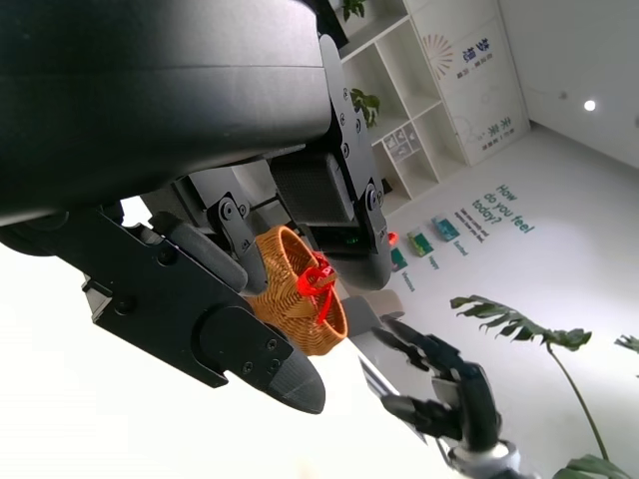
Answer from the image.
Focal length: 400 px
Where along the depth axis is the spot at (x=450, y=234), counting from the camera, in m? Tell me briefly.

The spot at (x=450, y=234) is at a depth of 3.71 meters.

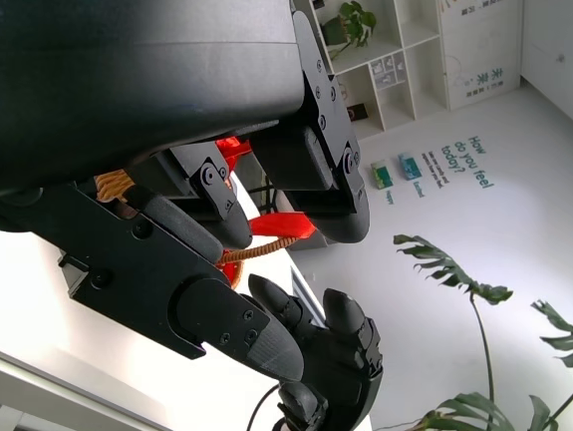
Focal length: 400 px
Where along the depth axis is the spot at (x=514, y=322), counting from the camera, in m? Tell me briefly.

The spot at (x=514, y=322) is at a depth of 2.54 meters.

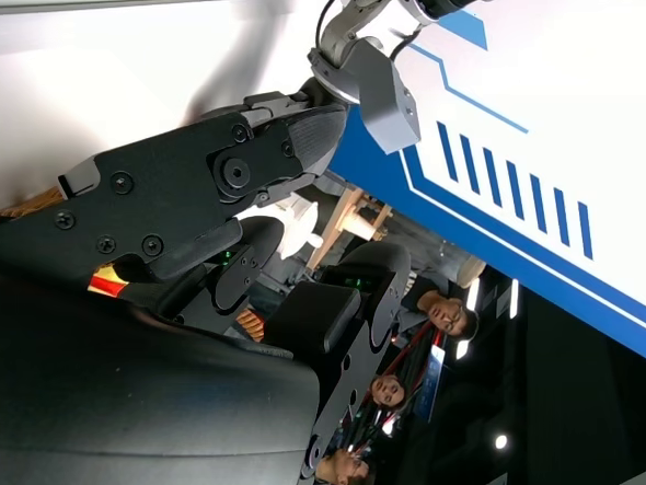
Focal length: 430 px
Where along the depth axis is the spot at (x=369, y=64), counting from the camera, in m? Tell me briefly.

The spot at (x=369, y=64) is at a depth of 0.34 meters.

